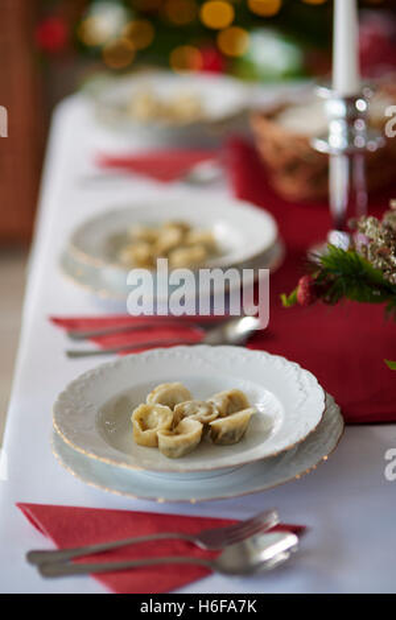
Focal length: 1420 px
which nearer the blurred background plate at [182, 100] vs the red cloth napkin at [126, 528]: red cloth napkin
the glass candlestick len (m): 0.2
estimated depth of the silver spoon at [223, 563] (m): 1.1
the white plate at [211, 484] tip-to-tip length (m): 0.2
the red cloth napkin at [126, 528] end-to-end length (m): 0.2
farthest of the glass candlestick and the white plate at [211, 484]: glass candlestick
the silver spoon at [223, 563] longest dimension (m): 0.2
